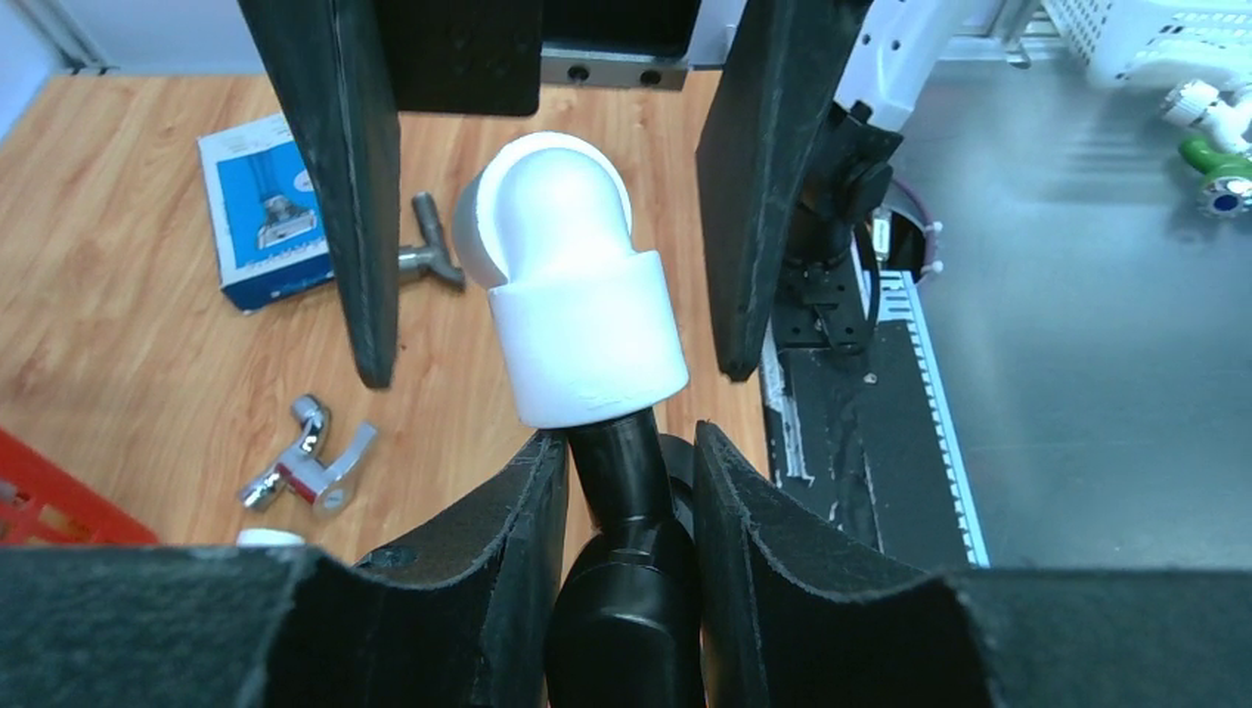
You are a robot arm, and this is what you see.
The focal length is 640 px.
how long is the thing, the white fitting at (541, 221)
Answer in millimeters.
58 millimeters, roughly.
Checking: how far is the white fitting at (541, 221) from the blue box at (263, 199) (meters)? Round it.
That's roughly 0.52 meters.
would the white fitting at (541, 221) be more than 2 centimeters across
yes
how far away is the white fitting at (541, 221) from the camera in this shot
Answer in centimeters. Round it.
The white fitting at (541, 221) sits about 12 centimeters away.
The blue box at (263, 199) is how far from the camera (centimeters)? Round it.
Roughly 53 centimeters.
